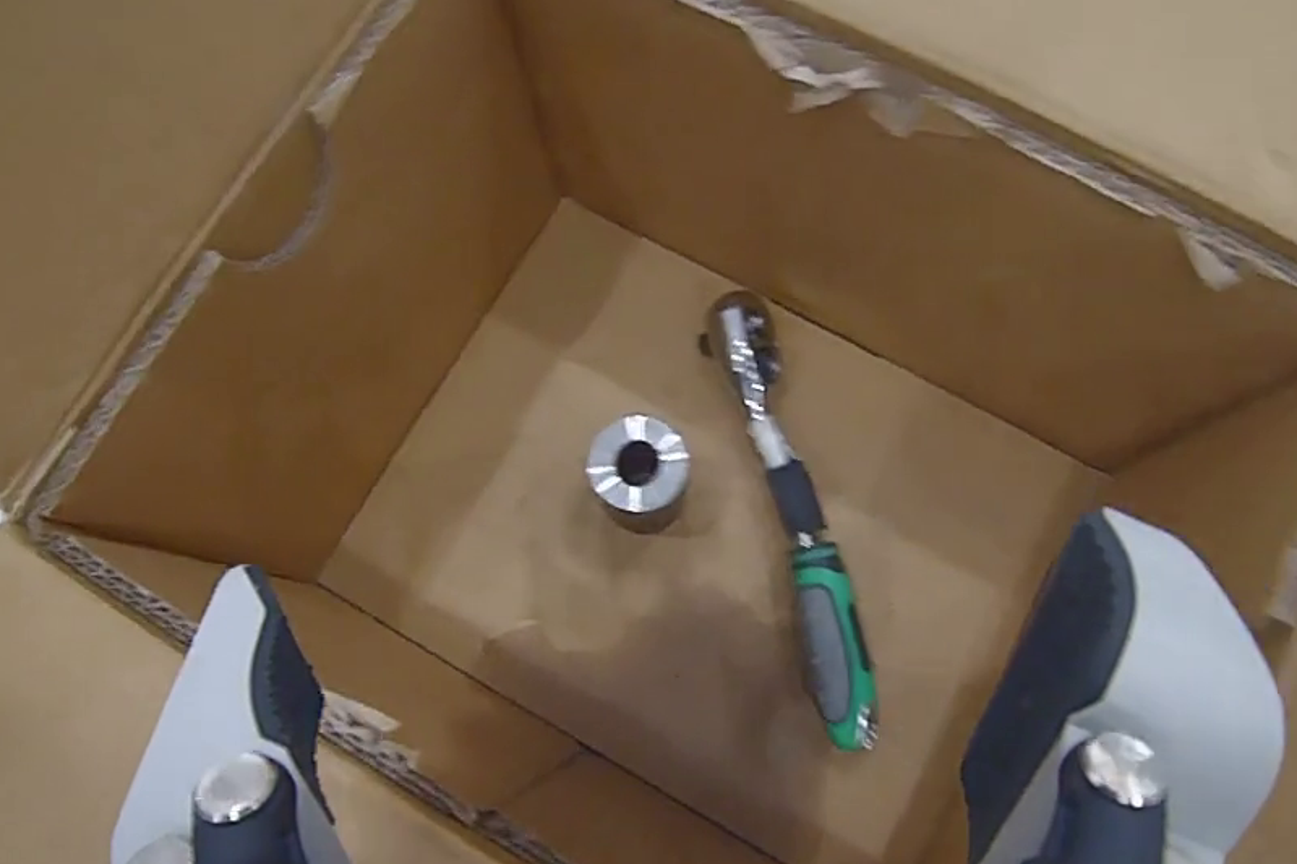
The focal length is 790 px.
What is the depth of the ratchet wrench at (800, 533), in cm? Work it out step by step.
Real span ≈ 19.8 cm
Edge pixels: (731, 293), (863, 751)
Span in pixels = √((863 - 731)² + (751 - 293)²) = 477 px
Depth = focal length · real span / span in pixels = 790 · 19.8 / 477 = 32.8 cm
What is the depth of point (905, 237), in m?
0.272
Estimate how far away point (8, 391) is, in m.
0.193
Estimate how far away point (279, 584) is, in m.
0.313
